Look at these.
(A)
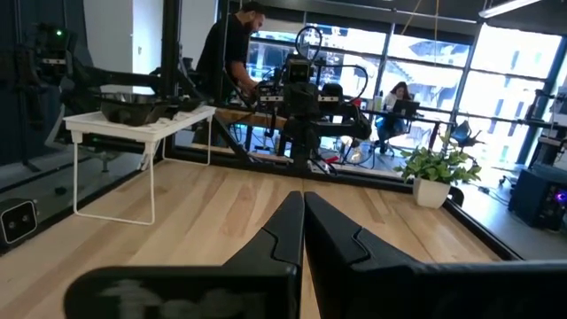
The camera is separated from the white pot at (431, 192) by 0.672 metres.
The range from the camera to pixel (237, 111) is 1.801 metres.
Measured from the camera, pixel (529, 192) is 2.961 metres away.
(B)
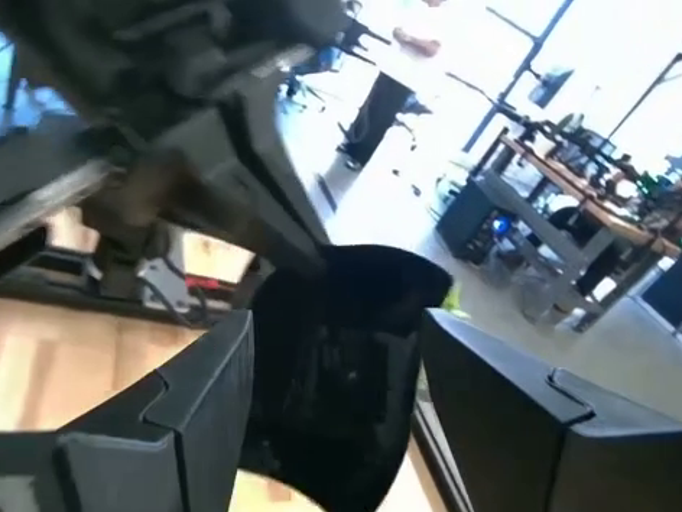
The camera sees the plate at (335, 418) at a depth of 0.174 metres.
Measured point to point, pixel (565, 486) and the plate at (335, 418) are 0.121 metres apart.
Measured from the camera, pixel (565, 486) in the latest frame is 0.061 metres away.
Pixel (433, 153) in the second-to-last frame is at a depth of 0.667 metres.
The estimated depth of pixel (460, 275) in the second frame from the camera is 3.367 metres.
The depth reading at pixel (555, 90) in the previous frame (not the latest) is 3.960 metres.
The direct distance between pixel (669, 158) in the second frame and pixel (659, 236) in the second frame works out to 1.168 metres.
